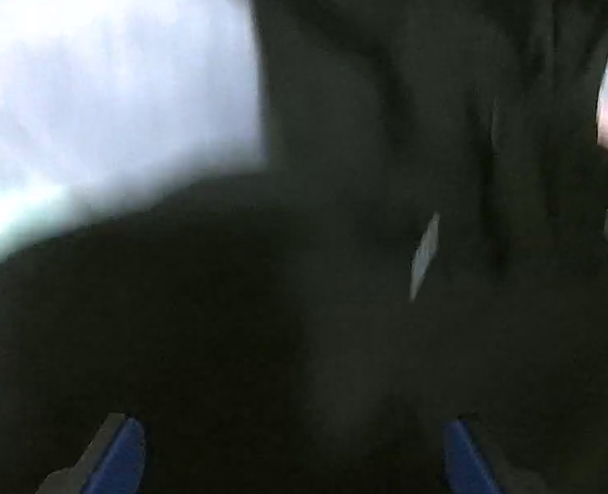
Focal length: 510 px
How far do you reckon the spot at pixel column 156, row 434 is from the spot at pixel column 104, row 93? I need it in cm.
14.8 centimeters
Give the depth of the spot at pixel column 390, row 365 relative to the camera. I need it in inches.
6.5 inches
